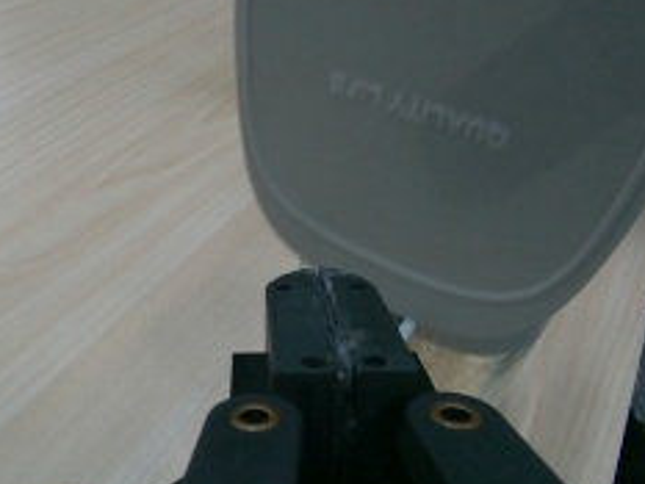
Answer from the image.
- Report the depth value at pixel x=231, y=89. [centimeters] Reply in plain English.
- The camera is separated from pixel x=231, y=89 by 40.2cm.
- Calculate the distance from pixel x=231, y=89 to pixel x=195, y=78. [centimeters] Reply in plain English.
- The direct distance between pixel x=231, y=89 and pixel x=195, y=78 works out to 2.8cm.
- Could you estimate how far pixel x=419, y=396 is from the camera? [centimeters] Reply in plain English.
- The camera sees pixel x=419, y=396 at a depth of 8.1cm.
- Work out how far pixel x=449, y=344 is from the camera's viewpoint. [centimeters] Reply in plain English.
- The z-distance from the camera to pixel x=449, y=344 is 16.7cm.
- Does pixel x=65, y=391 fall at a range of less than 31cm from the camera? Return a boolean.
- True
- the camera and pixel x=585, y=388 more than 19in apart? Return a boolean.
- False
